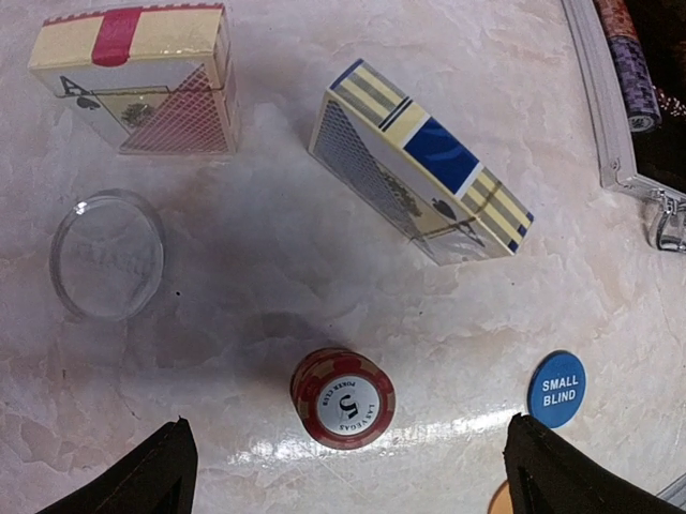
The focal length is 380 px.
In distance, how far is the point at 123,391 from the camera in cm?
15.7

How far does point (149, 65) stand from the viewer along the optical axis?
0.092 meters

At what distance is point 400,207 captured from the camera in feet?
0.536

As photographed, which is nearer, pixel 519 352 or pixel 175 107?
pixel 175 107

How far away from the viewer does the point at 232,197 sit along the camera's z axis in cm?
17.6

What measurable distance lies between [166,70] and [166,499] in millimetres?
121

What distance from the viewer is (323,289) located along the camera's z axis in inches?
7.11

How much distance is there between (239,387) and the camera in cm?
16.9

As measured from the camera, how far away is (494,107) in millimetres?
210

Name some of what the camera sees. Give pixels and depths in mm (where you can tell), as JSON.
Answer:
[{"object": "red card deck", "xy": [140, 80], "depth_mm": 99}, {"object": "clear disc", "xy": [107, 256]}, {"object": "blue card deck", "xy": [423, 177], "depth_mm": 128}]

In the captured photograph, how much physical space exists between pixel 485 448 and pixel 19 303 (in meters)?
0.271

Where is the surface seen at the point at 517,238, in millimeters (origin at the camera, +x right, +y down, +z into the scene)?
(64, -7, 130)

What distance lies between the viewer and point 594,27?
0.210 meters

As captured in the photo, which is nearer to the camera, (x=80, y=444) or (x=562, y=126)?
(x=80, y=444)

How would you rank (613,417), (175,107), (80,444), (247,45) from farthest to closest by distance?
(613,417) → (247,45) → (80,444) → (175,107)

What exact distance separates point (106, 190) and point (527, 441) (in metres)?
0.203

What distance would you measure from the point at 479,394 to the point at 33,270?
9.86 inches

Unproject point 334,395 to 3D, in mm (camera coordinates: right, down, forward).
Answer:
(-4, 55, 144)
